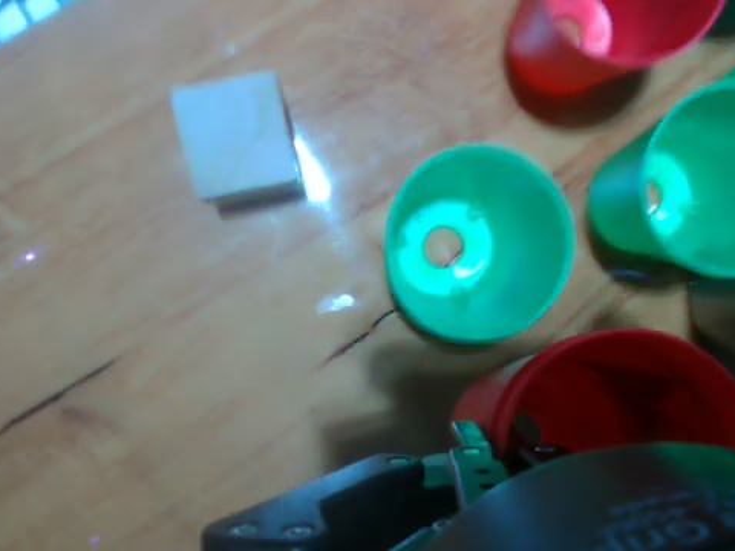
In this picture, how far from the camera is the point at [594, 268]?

371mm

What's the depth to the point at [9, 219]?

357mm

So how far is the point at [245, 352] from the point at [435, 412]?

106mm

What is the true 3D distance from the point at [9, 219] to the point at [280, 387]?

164mm

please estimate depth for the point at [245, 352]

366mm

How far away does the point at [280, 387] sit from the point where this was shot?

367mm

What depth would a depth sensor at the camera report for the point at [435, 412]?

371mm

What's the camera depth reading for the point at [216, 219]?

361mm

